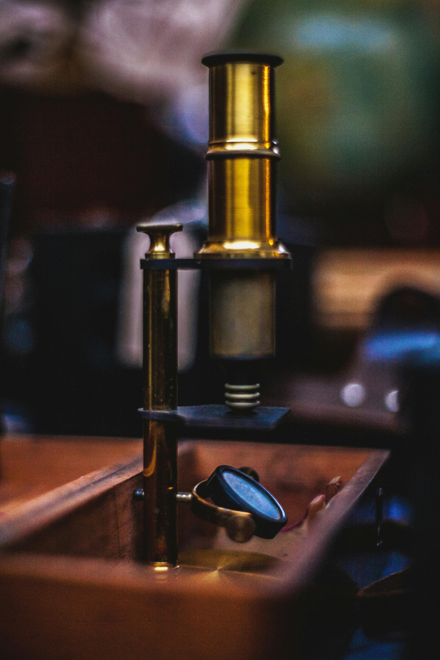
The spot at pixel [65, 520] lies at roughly 42.8 cm from the camera.
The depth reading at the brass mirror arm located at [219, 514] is 42.9 cm.
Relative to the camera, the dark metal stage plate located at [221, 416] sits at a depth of 42.8 cm.
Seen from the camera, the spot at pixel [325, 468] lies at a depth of 56.8 cm.
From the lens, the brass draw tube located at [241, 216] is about 42.6 cm away.
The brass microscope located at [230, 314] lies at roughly 42.5 cm from the camera.
